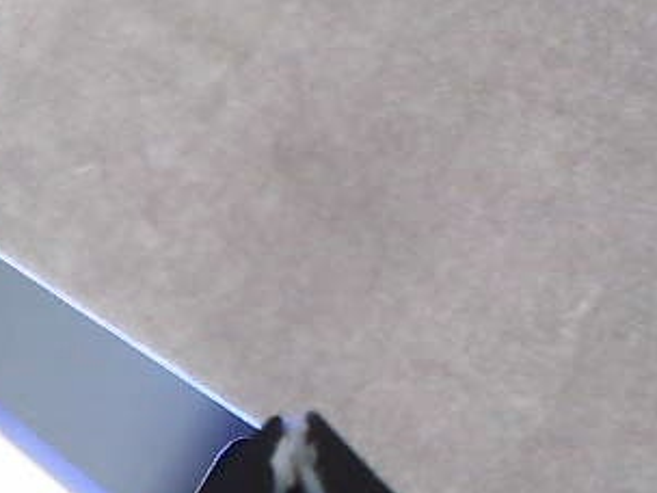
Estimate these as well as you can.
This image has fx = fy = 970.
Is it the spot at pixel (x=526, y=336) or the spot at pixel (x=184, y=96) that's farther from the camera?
spot at pixel (x=184, y=96)
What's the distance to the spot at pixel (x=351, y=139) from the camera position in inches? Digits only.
12.3
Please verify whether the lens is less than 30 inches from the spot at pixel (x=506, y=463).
Yes.
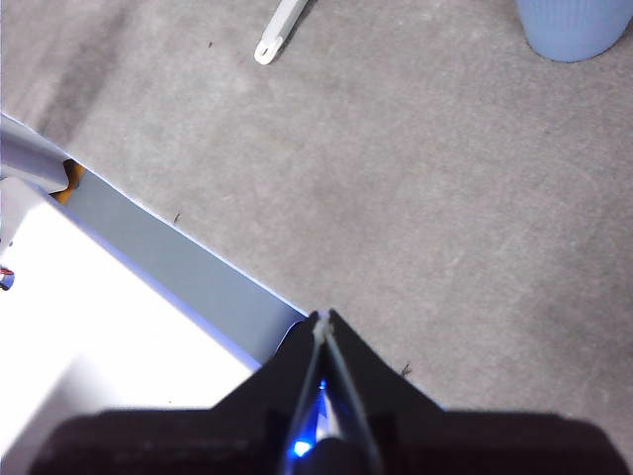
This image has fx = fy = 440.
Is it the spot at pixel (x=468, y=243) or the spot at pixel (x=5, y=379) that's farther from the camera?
spot at pixel (x=5, y=379)
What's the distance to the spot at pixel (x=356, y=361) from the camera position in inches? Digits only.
3.5
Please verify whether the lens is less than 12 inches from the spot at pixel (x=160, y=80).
No.
